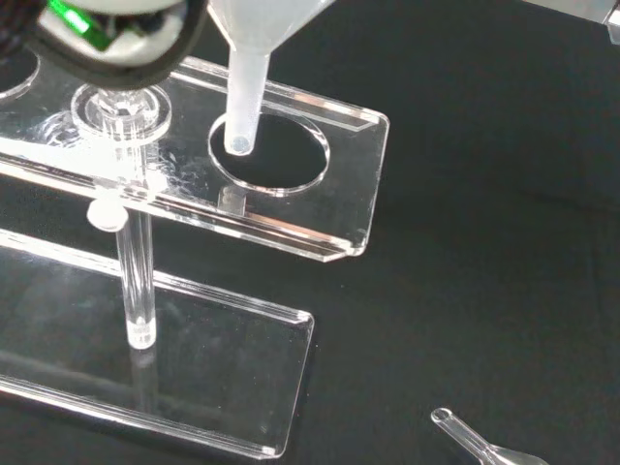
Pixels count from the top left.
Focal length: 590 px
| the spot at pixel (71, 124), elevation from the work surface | 18.5 cm |
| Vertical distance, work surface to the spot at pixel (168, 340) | 0.0 cm |
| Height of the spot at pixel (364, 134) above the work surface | 18.6 cm |
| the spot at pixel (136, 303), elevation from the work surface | 5.4 cm |
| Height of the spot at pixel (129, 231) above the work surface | 11.8 cm |
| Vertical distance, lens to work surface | 34.2 cm |
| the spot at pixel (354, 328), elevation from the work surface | 0.0 cm |
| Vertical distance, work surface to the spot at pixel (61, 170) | 18.3 cm |
